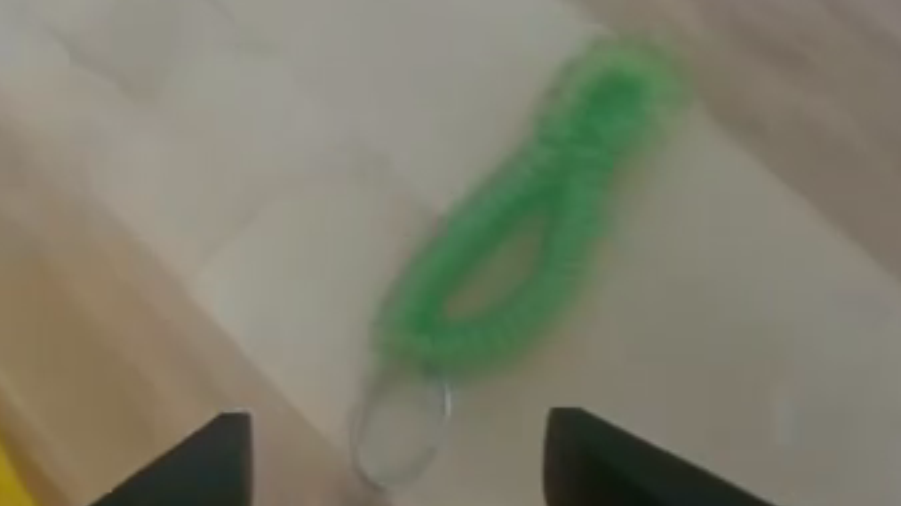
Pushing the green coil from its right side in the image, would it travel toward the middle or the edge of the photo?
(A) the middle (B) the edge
A
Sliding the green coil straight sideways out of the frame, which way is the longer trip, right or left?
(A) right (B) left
B
